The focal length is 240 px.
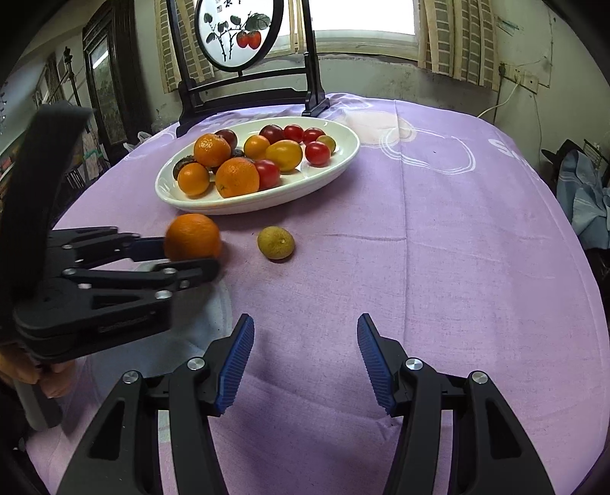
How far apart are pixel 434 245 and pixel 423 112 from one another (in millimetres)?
387

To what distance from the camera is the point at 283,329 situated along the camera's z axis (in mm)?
144

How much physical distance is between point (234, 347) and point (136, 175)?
43.1 cm

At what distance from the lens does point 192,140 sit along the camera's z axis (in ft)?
1.287

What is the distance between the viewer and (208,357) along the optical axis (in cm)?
8.1

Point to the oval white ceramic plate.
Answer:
[343, 160]

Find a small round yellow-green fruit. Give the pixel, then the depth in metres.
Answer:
[276,242], 0.169 metres

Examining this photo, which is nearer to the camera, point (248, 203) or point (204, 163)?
point (248, 203)

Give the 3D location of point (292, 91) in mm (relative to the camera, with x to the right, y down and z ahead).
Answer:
(-30, -352, 401)

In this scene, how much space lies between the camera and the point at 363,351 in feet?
0.345

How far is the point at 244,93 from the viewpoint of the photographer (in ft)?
1.410

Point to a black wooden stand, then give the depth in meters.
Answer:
[314, 77], 0.359 meters

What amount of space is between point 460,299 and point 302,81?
1.134m

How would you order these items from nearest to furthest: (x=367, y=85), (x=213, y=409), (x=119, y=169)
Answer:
(x=213, y=409) < (x=119, y=169) < (x=367, y=85)

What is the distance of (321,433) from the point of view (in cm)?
10.0

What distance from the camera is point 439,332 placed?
0.421 feet

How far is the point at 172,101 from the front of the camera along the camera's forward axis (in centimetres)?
107.2

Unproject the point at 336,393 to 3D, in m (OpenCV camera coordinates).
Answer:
(0.016, 0.074, 0.114)

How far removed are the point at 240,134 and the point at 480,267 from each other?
0.375 meters

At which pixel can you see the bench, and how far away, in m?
(438, 266), 0.160 m

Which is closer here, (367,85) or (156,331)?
(156,331)
